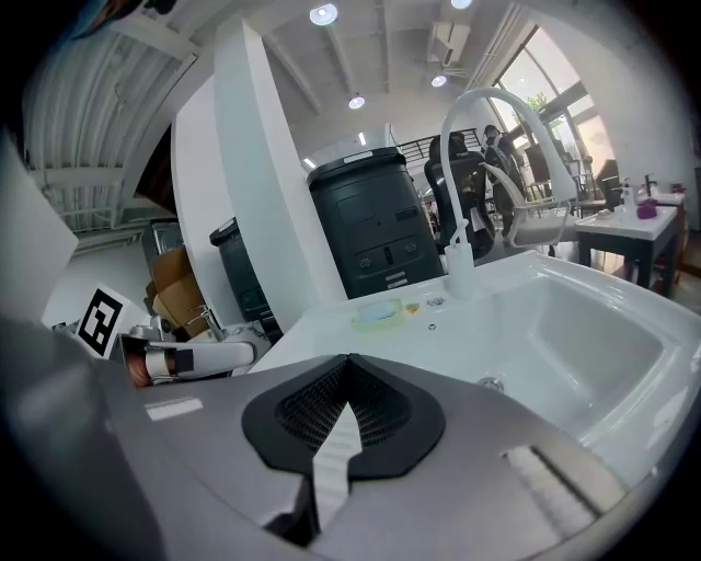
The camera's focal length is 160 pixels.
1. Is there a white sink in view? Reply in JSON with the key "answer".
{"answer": "yes"}
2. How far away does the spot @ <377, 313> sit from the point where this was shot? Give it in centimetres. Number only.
36.7
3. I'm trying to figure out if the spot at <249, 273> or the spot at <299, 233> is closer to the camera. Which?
spot at <299, 233>
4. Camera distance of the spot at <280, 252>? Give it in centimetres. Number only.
48.2
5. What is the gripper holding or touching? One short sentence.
The gripper doesn't appear to be holding anything.
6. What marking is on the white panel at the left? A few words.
A black-and-white square fiducial marker
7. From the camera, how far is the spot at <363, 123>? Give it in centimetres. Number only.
365.9
